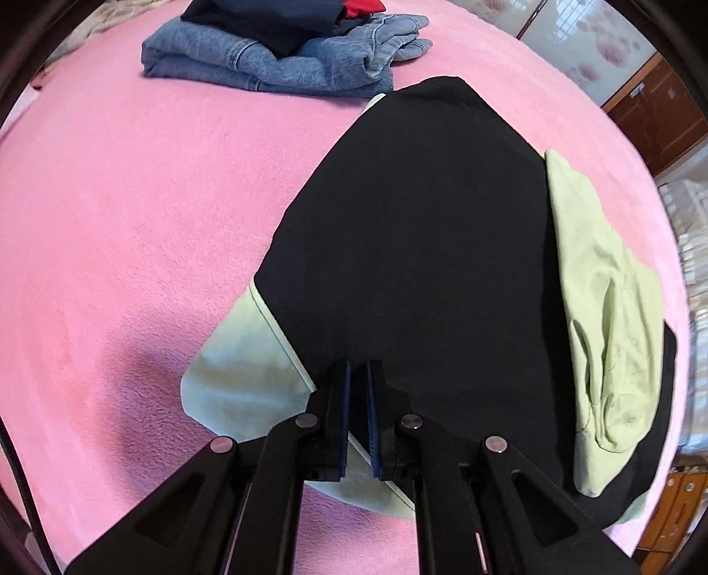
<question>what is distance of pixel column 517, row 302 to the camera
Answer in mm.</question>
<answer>143mm</answer>
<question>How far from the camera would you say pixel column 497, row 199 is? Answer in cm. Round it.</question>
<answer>16cm</answer>
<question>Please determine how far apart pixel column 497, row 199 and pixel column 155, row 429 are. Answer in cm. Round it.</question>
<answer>25cm</answer>
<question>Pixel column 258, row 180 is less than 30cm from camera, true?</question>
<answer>Yes</answer>
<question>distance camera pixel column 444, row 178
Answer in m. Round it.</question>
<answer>0.15m</answer>
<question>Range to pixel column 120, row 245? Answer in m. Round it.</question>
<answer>0.12m</answer>
